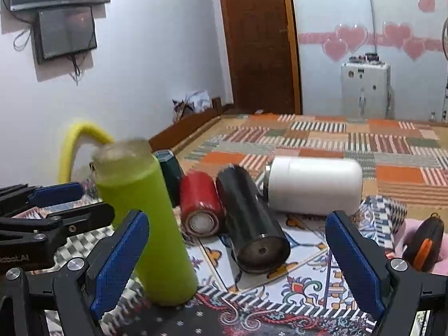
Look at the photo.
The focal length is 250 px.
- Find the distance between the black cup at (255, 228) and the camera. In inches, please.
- 10.2 in.
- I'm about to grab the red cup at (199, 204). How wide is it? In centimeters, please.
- Looks like 5.7 cm.
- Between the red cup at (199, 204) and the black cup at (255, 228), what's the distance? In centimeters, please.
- It's about 9.7 cm.
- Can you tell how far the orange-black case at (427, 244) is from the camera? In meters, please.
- Around 0.309 m.
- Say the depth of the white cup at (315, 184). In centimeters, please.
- Somewhere near 31.8 cm.
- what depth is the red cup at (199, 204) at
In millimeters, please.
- 326 mm or so.
